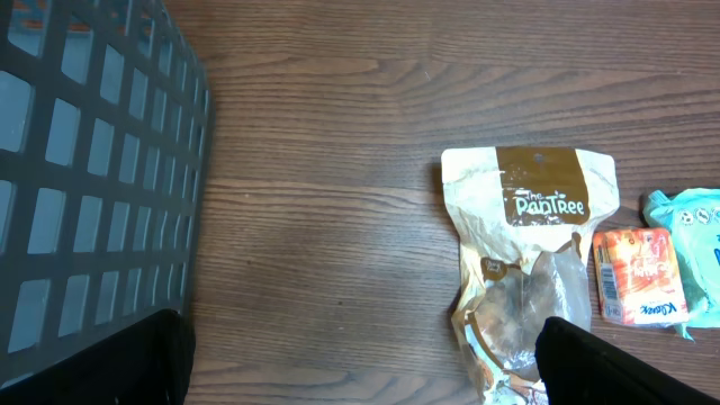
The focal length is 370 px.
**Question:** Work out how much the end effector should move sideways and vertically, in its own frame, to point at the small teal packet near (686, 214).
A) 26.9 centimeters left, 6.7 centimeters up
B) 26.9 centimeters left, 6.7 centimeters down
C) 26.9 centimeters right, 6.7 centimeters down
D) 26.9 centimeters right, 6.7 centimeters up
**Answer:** C)

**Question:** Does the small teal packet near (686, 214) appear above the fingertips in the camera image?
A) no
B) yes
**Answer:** B)

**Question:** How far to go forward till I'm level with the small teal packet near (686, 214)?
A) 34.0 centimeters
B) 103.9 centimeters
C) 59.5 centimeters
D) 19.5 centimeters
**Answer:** D)

